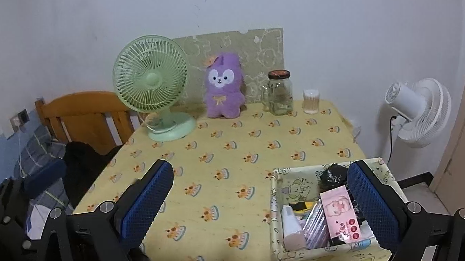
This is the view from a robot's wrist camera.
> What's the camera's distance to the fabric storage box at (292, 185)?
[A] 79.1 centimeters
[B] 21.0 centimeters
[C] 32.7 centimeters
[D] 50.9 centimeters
[C]
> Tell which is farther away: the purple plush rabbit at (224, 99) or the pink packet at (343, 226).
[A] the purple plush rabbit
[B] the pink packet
[A]
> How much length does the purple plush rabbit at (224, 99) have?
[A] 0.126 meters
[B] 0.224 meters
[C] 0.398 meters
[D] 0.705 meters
[B]
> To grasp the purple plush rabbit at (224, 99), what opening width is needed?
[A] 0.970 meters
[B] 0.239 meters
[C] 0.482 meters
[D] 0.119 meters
[D]
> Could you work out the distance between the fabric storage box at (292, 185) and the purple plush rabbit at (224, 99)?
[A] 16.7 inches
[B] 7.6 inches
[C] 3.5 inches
[A]
